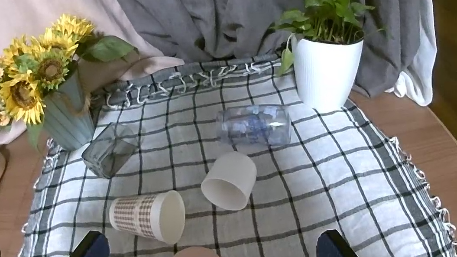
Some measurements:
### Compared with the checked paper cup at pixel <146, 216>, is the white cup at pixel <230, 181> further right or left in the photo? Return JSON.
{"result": "right"}

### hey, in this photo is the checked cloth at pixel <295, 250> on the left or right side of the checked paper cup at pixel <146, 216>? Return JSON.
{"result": "right"}

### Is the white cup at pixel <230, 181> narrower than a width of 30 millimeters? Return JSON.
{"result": false}

